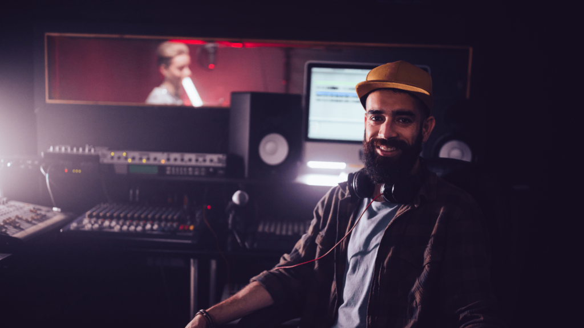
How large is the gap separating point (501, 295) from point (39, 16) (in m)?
2.21

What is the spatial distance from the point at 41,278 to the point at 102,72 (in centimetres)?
360

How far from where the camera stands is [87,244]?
1304mm

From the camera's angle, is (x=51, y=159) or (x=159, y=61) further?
(x=159, y=61)

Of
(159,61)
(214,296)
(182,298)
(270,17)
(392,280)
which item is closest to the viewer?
(392,280)

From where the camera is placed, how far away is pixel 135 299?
2.09 m

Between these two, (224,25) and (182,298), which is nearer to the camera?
(224,25)

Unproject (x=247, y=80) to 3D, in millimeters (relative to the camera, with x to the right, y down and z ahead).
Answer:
(-648, -1226, 5242)

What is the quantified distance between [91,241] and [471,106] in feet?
5.37

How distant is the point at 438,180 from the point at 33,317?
1.78 meters

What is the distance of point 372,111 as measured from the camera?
103 cm

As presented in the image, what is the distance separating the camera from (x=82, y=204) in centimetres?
182

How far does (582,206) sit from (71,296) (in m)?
2.41

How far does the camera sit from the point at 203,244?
1.34 m

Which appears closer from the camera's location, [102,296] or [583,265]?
[583,265]

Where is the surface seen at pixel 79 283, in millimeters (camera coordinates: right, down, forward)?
(-1124, 635, 1890)

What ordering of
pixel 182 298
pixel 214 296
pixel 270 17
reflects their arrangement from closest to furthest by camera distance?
pixel 214 296 < pixel 270 17 < pixel 182 298

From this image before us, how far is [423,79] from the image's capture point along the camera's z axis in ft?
3.23

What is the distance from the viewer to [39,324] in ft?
5.38

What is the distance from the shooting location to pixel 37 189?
179 cm

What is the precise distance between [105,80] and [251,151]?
162 inches

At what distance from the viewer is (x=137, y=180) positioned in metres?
1.64

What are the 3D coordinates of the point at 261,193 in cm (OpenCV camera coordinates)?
(-16, 15, 182)
